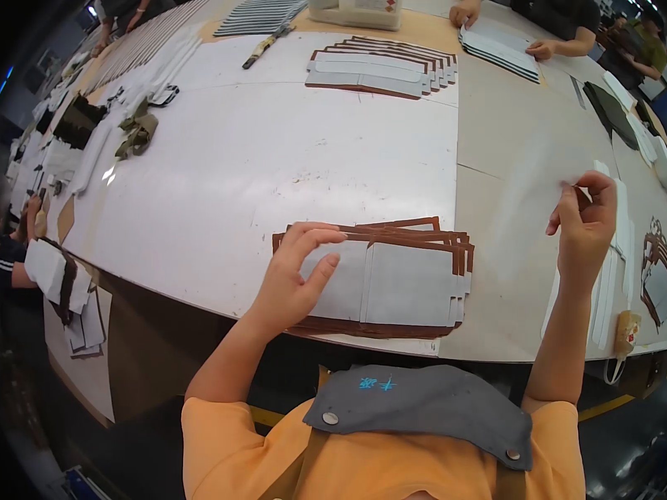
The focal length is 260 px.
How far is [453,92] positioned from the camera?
0.414 m

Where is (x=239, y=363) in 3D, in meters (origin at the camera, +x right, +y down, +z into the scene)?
(-0.107, 0.124, 0.251)

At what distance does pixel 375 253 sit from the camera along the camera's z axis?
0.332 m

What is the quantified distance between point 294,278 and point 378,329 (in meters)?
0.145

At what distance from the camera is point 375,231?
1.130 feet

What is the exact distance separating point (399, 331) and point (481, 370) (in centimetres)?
25.2

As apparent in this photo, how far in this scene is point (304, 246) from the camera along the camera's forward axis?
245 millimetres

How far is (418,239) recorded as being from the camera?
34.1cm

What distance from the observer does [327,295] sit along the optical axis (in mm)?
332

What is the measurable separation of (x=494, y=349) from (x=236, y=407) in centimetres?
36.7

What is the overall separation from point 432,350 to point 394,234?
0.173 m

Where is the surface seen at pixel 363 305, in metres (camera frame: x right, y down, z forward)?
(0.038, 0.072, 0.322)

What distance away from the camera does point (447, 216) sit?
36.2cm

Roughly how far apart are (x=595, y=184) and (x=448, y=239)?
232 mm

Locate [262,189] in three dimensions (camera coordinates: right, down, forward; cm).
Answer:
(-11.4, -9.6, 39.3)

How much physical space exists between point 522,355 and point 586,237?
28.4cm

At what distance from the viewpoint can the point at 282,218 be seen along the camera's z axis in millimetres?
378

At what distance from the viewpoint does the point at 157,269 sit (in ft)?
1.237
